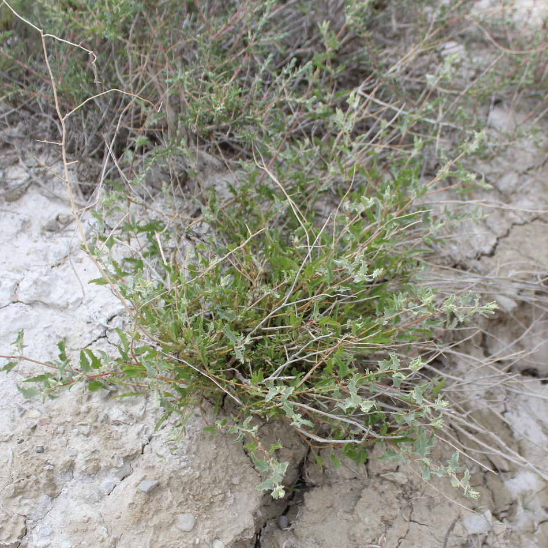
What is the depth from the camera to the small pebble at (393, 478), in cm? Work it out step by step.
Opposite edges: (380, 474), (407, 481)
Actual size across the line of sight ≈ 3.7 cm
Size in pixels = √((407 - 380)² + (481 - 474)²) = 28 px
Focal length ≈ 670 px
Distance = focal length · actual size / size in pixels = 670 · 3.7 / 28 = 88.5 cm
